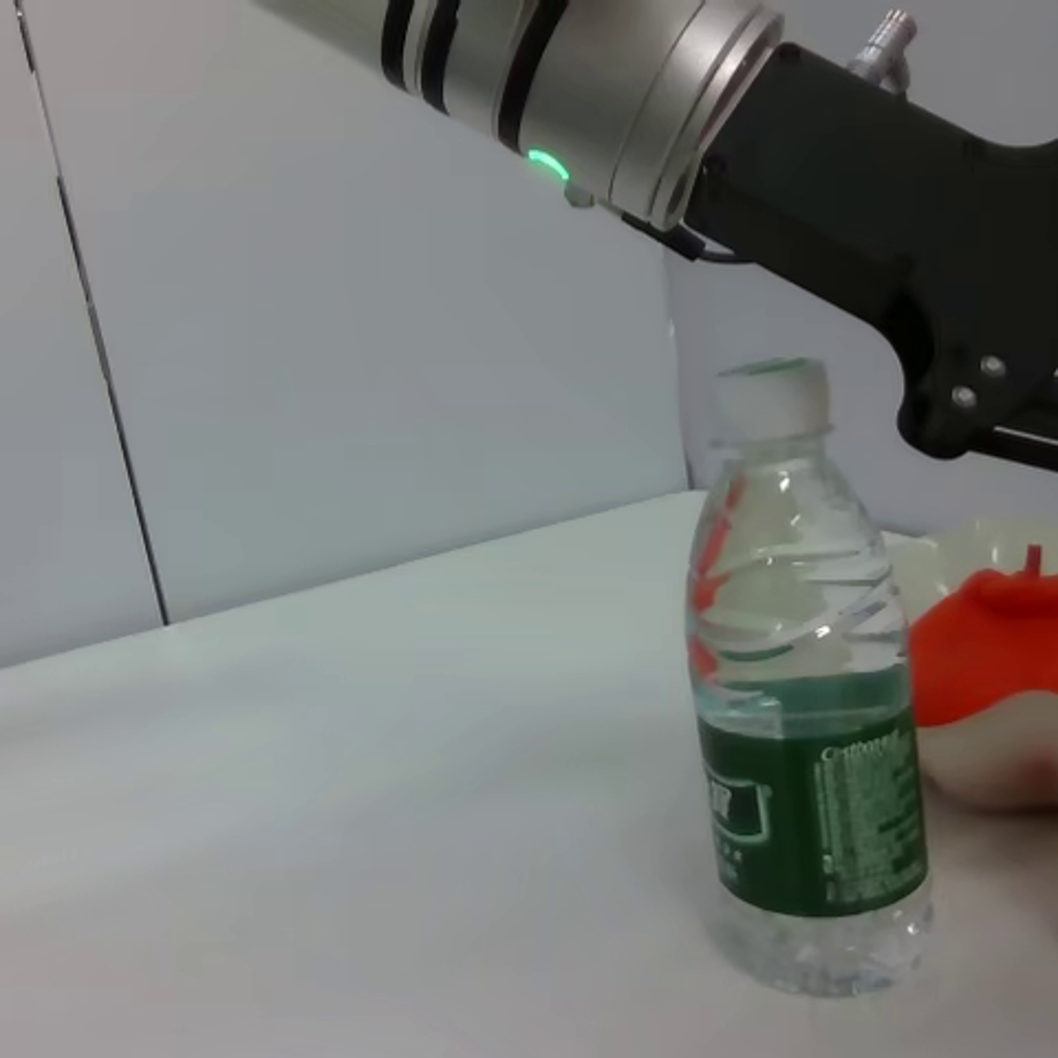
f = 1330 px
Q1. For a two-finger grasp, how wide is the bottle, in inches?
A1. 2.3 inches wide.

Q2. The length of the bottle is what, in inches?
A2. around 7.1 inches

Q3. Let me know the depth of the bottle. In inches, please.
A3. Roughly 14.5 inches from the viewpoint.

